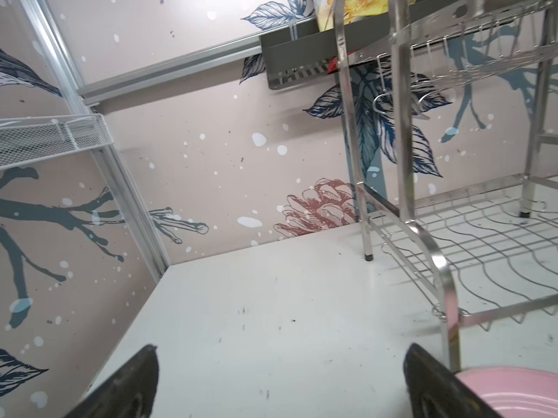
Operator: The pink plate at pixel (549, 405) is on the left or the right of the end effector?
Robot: right
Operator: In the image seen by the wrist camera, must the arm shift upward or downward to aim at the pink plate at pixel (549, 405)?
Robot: down
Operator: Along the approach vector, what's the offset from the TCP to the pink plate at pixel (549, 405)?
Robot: ~0.053 m
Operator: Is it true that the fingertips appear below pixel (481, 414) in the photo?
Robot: no
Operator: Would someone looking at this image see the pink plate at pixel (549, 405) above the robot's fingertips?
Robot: no
